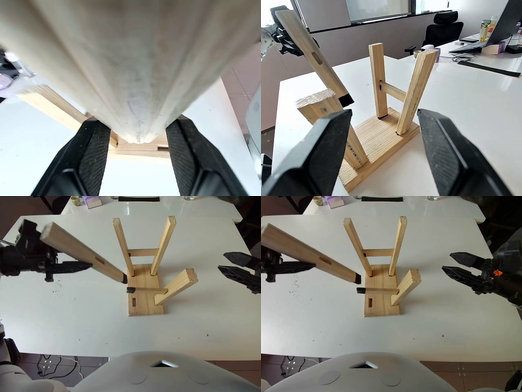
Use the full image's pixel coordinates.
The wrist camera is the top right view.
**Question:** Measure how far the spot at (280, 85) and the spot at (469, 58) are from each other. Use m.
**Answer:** About 1.136 m.

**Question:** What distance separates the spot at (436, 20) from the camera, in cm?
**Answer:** About 159.1 cm.

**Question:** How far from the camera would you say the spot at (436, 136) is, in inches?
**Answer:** About 2.8 in.

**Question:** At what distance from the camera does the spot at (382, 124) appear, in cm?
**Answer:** About 34.7 cm.

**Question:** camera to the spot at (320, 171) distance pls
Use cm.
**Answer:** About 6.3 cm.

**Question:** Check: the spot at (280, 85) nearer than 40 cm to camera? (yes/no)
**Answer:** No.

